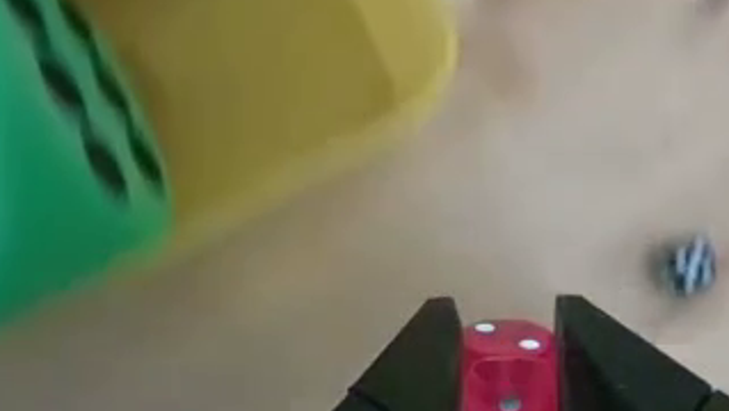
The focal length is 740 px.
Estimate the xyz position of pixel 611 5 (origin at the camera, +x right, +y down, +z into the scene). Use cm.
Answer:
(8.0, -6.5, 23.2)

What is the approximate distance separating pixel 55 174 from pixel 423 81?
0.116m

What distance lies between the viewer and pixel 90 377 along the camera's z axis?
0.223m

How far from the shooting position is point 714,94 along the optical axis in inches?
9.02

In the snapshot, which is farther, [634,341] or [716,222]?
[716,222]

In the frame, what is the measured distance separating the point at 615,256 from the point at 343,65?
10.4cm

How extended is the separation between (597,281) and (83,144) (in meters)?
0.150

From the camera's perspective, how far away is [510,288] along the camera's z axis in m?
0.225

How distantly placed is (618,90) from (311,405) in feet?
0.447

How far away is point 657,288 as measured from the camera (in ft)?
0.735

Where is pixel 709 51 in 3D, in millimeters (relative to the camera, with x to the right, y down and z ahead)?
(113, -50, 230)

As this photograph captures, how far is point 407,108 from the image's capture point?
9.02 inches

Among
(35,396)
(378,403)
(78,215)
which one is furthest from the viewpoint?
(35,396)

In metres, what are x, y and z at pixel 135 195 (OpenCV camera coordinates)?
(-0.051, -0.002, 0.174)

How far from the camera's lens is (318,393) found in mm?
222

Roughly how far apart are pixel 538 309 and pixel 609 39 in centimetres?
8.9

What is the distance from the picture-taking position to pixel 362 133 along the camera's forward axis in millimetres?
229

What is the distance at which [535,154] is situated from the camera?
0.228 meters

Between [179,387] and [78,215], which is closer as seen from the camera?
[78,215]

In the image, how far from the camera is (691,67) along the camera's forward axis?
230 millimetres

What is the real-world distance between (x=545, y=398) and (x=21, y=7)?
5.25 inches

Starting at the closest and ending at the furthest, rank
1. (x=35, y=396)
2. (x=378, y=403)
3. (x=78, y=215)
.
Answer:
(x=378, y=403) < (x=78, y=215) < (x=35, y=396)

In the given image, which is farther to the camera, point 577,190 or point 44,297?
point 577,190
